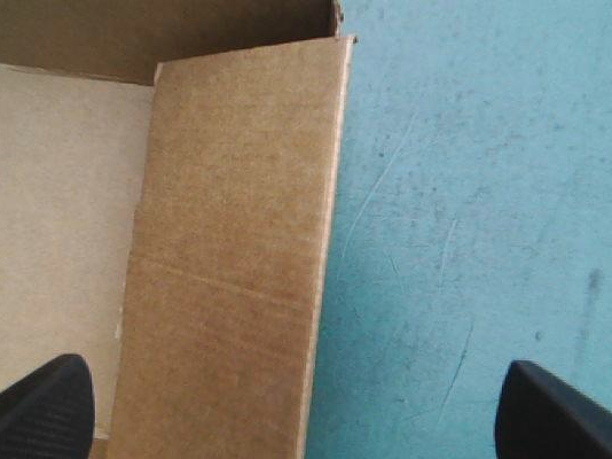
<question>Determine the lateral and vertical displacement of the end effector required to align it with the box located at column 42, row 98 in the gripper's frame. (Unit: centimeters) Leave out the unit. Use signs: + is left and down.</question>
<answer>12.6, -4.3</answer>
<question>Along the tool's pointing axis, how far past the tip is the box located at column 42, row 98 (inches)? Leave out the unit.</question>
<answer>7.5</answer>
